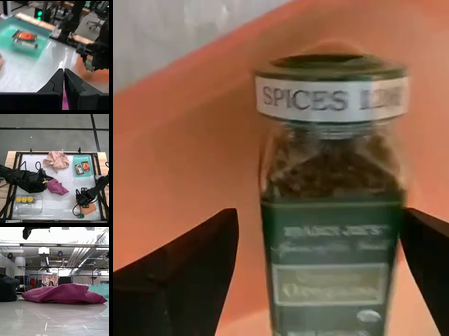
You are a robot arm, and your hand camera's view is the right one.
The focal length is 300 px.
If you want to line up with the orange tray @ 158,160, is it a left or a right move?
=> left
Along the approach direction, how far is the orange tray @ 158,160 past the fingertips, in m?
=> 0.033
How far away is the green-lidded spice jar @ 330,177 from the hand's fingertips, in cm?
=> 2.9
